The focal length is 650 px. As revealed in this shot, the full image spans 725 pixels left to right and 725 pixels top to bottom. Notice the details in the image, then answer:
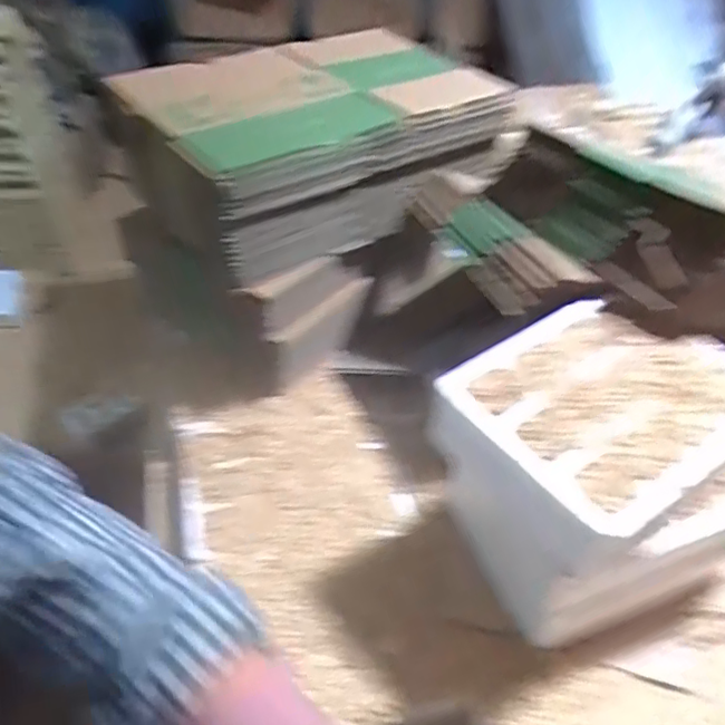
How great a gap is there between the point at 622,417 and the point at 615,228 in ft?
0.675

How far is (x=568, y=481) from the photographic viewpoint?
1.609 feet

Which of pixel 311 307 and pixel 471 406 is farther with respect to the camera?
pixel 311 307

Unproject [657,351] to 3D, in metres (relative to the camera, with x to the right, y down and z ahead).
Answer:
(0.264, -0.009, 0.586)

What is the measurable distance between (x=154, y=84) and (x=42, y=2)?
4.052 ft

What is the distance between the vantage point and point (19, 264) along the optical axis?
1993mm

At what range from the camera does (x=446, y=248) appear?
3.224 feet

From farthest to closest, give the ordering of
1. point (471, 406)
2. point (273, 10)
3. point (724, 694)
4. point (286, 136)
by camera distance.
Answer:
1. point (273, 10)
2. point (286, 136)
3. point (724, 694)
4. point (471, 406)

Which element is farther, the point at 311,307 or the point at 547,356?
the point at 311,307

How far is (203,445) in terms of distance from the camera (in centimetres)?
75.8

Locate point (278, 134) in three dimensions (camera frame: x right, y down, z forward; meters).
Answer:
(-0.094, -0.253, 0.722)

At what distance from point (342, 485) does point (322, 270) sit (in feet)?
0.841

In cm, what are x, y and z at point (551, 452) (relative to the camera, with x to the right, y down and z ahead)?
(14.7, 7.0, 50.8)

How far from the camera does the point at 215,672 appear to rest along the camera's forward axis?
296 millimetres

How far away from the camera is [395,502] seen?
28.38 inches

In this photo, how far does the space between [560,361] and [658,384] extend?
0.267ft

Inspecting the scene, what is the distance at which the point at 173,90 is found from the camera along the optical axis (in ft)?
2.638

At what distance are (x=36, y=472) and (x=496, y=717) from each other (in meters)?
0.448

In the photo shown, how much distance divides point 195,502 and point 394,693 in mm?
283

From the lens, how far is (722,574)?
0.654 metres

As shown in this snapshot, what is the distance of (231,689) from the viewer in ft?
0.967

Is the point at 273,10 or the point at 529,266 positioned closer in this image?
the point at 529,266

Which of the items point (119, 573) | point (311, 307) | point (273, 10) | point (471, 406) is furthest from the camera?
point (273, 10)
